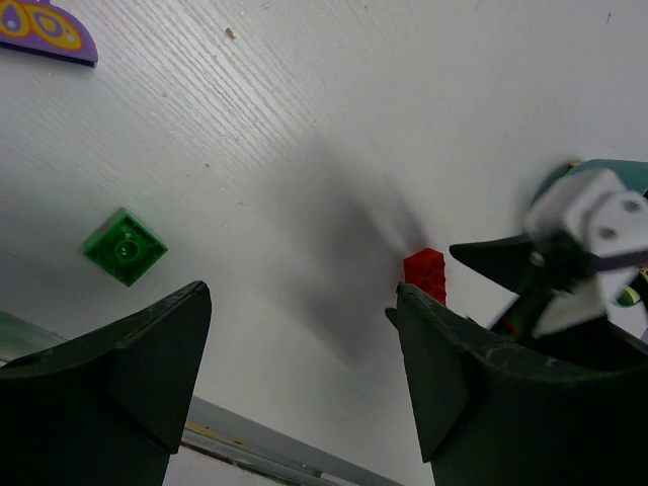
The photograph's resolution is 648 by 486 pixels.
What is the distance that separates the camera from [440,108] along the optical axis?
13.13 inches

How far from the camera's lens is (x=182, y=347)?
4.72 inches

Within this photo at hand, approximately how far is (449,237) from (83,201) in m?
0.307

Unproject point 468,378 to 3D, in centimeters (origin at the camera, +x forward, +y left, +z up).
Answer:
(7.9, -3.0, -2.6)

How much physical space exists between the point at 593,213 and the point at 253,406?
0.276m

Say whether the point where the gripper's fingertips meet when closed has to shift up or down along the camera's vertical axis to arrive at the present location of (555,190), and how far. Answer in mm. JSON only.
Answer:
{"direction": "up", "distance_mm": 44}

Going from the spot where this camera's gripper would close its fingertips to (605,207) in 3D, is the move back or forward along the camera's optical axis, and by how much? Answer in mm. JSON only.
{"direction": "forward", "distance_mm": 21}

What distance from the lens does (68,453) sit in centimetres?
6.8

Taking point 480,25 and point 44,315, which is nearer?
point 44,315

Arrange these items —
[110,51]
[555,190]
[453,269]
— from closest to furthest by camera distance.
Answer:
[555,190] → [110,51] → [453,269]

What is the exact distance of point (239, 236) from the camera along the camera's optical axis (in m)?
0.278

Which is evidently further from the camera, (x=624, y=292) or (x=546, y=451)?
(x=624, y=292)

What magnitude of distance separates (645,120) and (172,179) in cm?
58.5

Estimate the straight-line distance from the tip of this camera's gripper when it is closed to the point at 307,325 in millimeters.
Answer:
188

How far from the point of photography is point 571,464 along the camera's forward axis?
53 millimetres

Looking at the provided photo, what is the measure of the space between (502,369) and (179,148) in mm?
224

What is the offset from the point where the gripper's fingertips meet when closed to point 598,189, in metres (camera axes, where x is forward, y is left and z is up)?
(0.023, -0.129, 0.042)

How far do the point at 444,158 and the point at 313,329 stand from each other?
7.45 inches

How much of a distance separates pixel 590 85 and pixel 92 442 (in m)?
0.535

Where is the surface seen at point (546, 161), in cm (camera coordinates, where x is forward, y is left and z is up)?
(42.7, -24.9, 9.2)

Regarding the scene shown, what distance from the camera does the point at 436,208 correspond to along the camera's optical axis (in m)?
0.365

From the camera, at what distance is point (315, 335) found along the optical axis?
339mm

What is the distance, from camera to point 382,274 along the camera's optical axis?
356mm

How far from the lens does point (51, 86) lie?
20.3cm

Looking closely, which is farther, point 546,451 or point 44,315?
point 44,315

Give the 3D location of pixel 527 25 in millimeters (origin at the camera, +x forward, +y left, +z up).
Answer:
(355, -190, 200)

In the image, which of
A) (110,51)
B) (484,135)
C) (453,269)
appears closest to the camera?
(110,51)
